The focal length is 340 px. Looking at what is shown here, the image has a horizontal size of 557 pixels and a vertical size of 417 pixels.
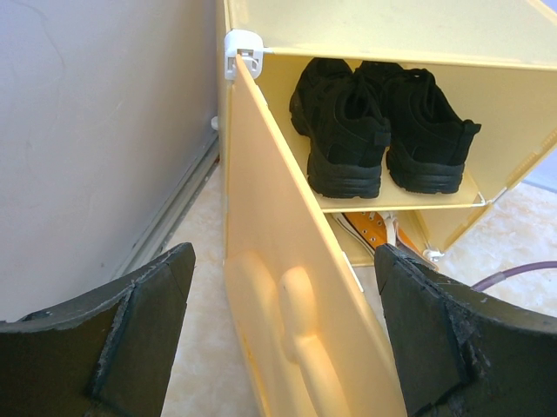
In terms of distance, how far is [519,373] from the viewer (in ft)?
0.179

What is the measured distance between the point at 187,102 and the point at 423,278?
0.572m

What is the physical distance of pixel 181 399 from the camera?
1.347ft

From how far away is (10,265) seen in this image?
33.6cm

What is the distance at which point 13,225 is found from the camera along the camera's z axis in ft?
1.060

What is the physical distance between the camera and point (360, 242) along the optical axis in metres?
0.577

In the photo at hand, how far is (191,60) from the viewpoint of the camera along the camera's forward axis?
55.5 cm

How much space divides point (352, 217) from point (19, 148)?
17.84 inches

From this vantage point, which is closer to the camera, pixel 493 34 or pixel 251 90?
pixel 251 90

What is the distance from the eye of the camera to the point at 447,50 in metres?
0.282

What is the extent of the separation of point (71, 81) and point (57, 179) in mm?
103

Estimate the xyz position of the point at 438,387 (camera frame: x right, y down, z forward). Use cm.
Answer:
(3.9, 4.5, 8.5)

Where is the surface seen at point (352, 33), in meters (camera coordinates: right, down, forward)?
(0.057, -0.144, 0.276)

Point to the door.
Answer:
(287, 261)

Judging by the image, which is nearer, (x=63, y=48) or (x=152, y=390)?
(x=152, y=390)

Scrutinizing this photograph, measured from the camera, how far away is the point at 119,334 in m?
0.089

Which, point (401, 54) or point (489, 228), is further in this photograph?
point (489, 228)

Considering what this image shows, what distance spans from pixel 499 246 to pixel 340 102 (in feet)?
1.469
